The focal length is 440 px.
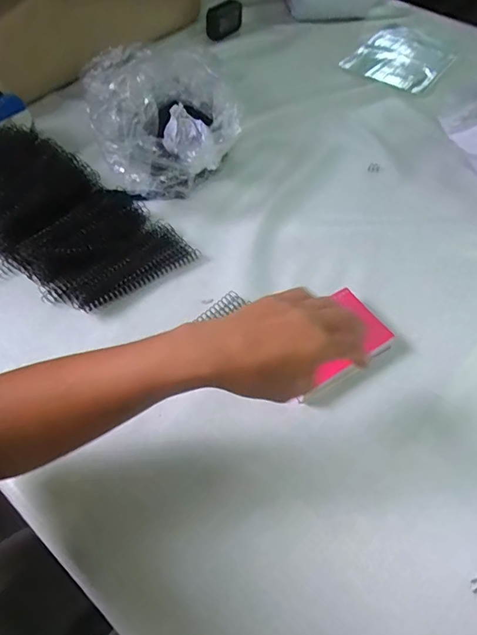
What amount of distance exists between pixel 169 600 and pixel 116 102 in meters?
0.565

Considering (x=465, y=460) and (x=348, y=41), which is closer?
(x=465, y=460)

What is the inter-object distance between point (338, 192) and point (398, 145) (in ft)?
0.542

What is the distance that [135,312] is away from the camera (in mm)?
507

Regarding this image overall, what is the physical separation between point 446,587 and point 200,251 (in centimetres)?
42.9

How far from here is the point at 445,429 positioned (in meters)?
0.445

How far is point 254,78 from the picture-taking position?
2.659 ft

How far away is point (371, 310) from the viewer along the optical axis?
51.9cm

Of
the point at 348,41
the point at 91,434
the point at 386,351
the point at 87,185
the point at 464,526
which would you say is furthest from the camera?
the point at 348,41

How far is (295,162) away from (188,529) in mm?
534

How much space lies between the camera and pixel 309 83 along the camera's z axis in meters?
0.860

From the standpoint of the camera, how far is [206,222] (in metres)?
0.597

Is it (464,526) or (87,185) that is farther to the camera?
(87,185)

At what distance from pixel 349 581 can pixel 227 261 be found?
0.366 metres

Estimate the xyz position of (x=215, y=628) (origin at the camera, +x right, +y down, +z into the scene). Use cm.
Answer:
(-1.9, 24.8, 35.0)

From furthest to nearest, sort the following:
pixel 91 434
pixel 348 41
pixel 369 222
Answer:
pixel 348 41 > pixel 369 222 > pixel 91 434

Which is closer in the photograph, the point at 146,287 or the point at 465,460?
the point at 465,460

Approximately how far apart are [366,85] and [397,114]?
0.451 feet

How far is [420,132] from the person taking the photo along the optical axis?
74.2 cm

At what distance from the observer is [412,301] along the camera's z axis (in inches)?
21.52

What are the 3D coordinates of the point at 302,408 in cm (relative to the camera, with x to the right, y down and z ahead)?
(6.6, 9.4, 45.2)

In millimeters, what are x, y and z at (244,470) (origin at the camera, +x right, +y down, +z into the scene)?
(5, 146, 419)

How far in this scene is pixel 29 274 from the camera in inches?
20.65
